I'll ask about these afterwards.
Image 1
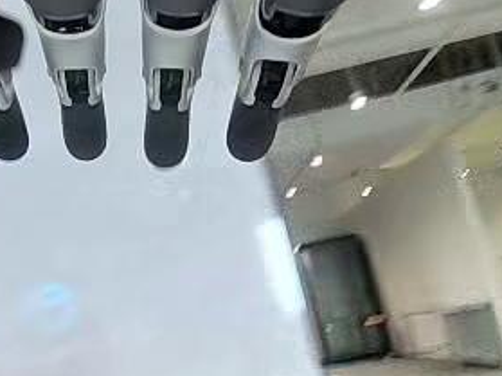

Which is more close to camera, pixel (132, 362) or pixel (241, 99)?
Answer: Pixel (241, 99).
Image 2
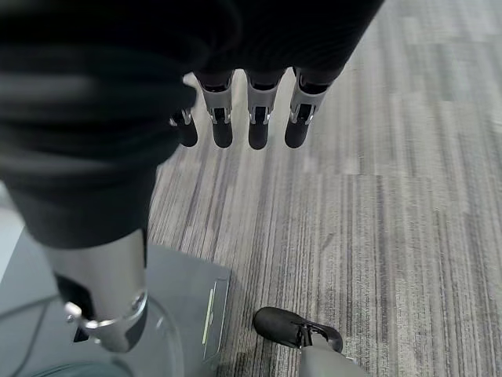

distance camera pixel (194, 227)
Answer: 66.2 centimeters.
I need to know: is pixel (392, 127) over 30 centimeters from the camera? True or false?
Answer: True.
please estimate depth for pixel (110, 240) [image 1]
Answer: 65.2 centimeters.
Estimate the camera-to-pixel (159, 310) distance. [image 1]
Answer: 62.9 centimeters.
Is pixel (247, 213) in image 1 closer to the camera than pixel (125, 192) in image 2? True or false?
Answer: False.
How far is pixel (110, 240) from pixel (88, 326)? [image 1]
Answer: 10.7 centimeters.
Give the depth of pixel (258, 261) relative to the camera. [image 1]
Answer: 66.6 centimeters.
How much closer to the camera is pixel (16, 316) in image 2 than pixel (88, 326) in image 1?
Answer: 46.3 centimeters.
